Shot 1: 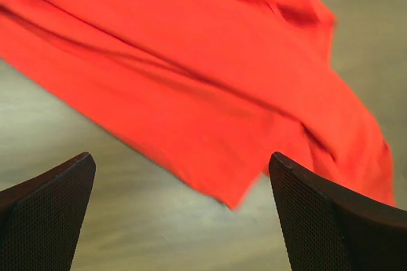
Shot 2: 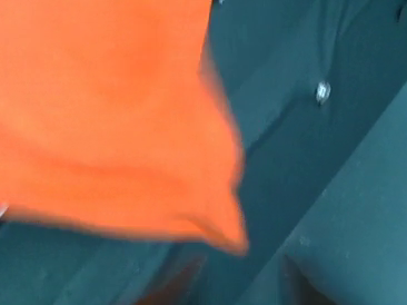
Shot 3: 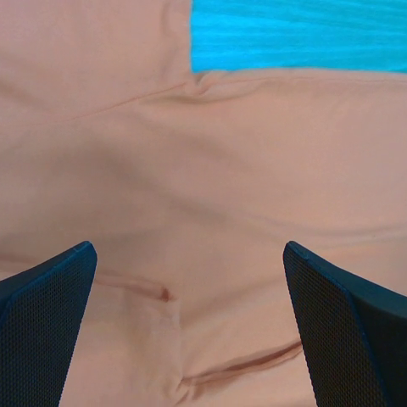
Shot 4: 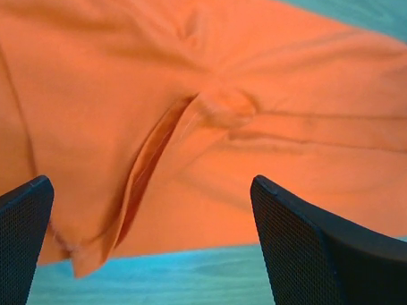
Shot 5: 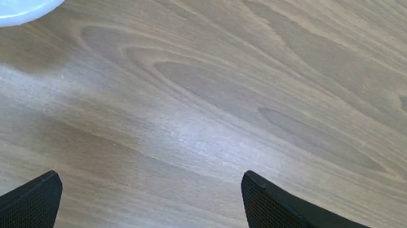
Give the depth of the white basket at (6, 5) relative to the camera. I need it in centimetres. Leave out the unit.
11.4
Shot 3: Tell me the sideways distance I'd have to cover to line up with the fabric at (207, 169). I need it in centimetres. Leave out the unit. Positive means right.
1.1
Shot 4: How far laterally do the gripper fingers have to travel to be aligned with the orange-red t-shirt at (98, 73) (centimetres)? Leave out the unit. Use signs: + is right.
-3.8
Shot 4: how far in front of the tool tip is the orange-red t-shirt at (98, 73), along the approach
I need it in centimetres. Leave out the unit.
10.8
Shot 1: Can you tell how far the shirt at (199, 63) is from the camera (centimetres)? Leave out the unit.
25.0
